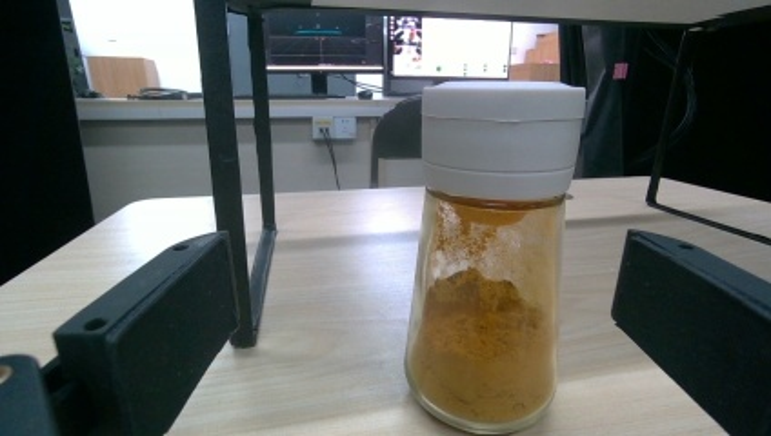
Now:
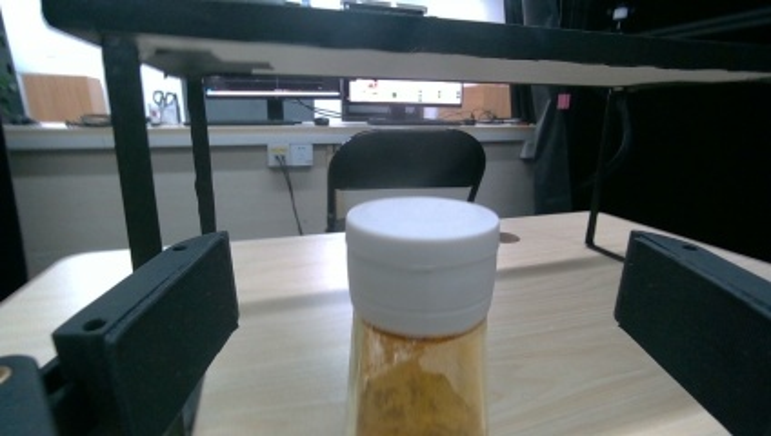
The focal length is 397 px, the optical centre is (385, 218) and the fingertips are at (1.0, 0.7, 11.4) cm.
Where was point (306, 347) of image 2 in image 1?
[360, 276]
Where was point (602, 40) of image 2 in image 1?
out of view
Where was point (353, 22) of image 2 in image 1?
out of view
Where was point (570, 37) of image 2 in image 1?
out of view
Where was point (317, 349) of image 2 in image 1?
[370, 277]
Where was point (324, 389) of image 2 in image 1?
[379, 308]
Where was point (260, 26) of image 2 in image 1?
out of view
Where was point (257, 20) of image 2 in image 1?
out of view
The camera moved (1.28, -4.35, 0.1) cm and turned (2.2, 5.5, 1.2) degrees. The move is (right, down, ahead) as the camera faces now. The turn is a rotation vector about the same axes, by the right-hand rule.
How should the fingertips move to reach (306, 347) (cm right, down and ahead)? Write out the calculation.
Same point in image 1: (360, 276)
Lens distortion: small
Without the rotation = (360, 276) rotated by (-2.2, -5.5, -1.2) degrees = (323, 293)
Shift in y = 293 - 347 = -54 px
Pixels from centre = 293 - 218 = 75 px
Depth = (focal length · move down - pixels from centre · move ahead) / shift = (397 · (-4.35) - 75 · 0.1) / (-54) = (-1726.95 - 7.5) / (-54) = -1734.45 / (-54) = 32.1 cm
Right of the camera = (x - centre x) · depth / focal length = (306 - 385) · 32.1 / 397 = -6.4 cm
Down from the camera = (y - centre y) · depth / focal length = (347 - 218) · 32.1 / 397 = 10.4 cm
Offset = (right, down, depth) - fingertips = (-6.4, 10.4, 32.1) - (1.0, 0.7, 11.4) = (-7.4, 9.7, 20.7) cm
Between the fingers? no
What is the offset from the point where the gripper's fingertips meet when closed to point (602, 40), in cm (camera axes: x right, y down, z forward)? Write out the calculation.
Same point in image 1: out of view, so can't triangulate
Depth by eye ≈ 23.4 cm
Right of the camera ≈ 13.0 cm
Down from the camera ≈ -10.6 cm
Offset = (right, down, depth) - fingertips = (13.0, -10.6, 23.4) - (1.0, 0.7, 11.4) = (12.0, -11.3, 12.0) cm
Between the fingers? no
